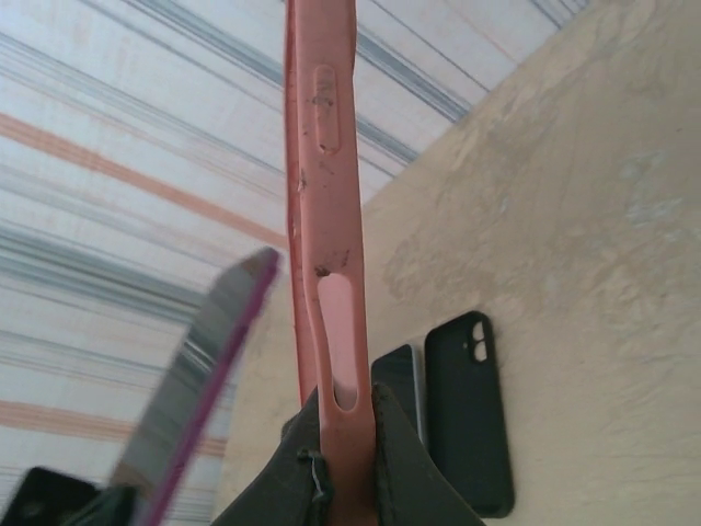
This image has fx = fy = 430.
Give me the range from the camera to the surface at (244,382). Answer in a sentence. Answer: I'd say 79.0 cm.
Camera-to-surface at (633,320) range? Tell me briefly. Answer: Maybe 26.1 cm.
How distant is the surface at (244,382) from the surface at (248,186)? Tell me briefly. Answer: Somewhere around 37.5 cm.
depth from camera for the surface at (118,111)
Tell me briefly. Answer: Somewhere near 51.8 cm.
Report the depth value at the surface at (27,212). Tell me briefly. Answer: Somewhere near 68.7 cm.
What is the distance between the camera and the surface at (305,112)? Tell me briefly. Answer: Approximately 7.6 cm.
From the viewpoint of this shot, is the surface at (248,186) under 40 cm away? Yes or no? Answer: no
